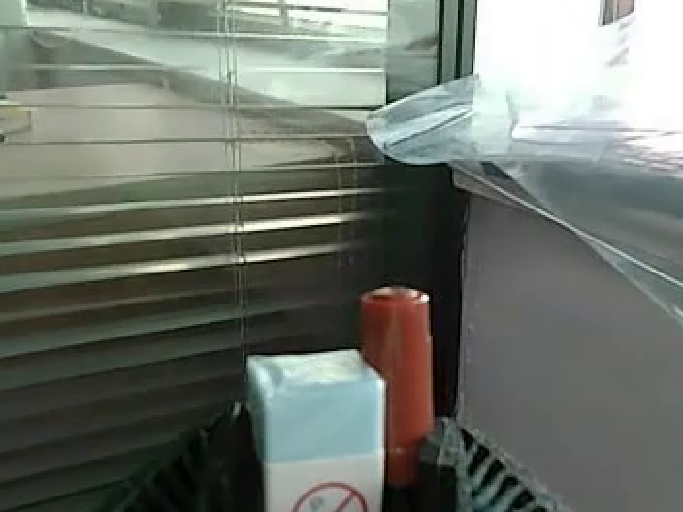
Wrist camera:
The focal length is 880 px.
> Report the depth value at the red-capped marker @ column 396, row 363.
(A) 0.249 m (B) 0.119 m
B
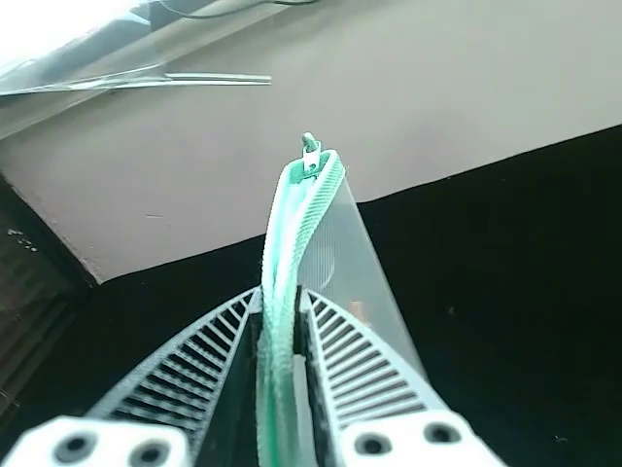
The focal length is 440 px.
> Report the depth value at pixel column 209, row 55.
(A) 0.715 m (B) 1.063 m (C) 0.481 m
C
